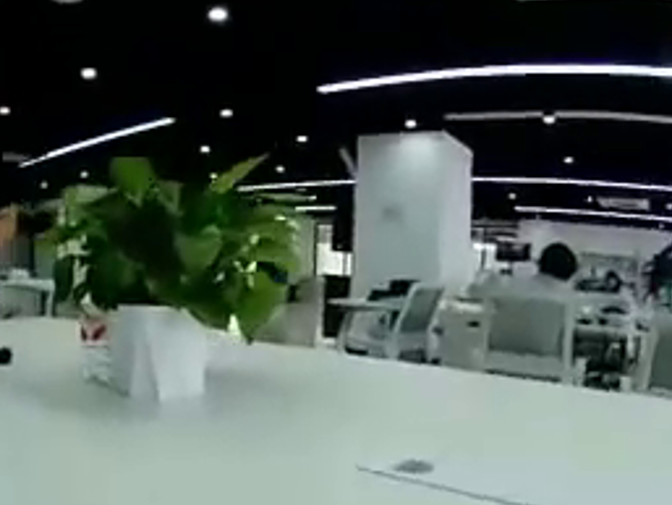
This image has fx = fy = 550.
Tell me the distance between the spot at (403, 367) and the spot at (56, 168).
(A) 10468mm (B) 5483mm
B
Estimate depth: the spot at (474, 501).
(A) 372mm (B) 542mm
A
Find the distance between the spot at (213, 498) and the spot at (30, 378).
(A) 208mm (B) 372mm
B
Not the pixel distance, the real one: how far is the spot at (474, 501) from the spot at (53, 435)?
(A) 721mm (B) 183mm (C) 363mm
C
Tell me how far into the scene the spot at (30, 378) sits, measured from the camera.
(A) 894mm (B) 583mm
B
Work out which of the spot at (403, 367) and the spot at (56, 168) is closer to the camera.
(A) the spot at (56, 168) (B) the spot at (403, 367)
B
